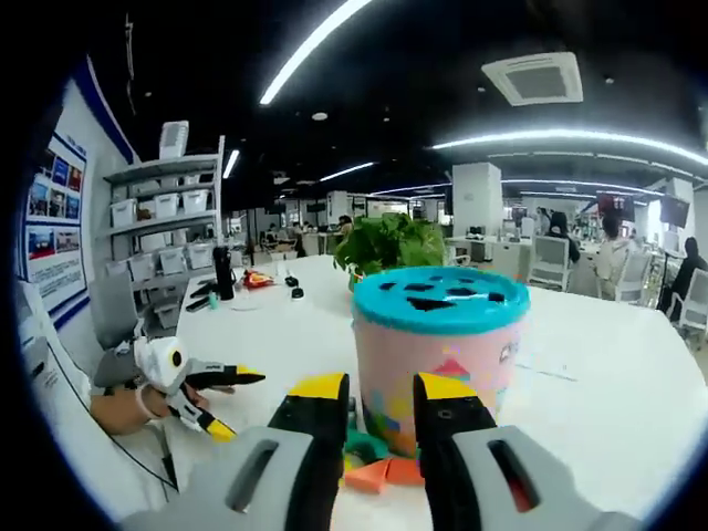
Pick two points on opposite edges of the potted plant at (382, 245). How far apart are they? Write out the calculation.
True span ≈ 33.2 cm
Edge pixels: (334, 258), (439, 231)
Apparent span = √((439 - 334)² + (258 - 231)²) = 108 px
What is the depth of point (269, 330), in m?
0.579
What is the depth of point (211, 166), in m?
1.907
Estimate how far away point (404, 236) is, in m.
0.655
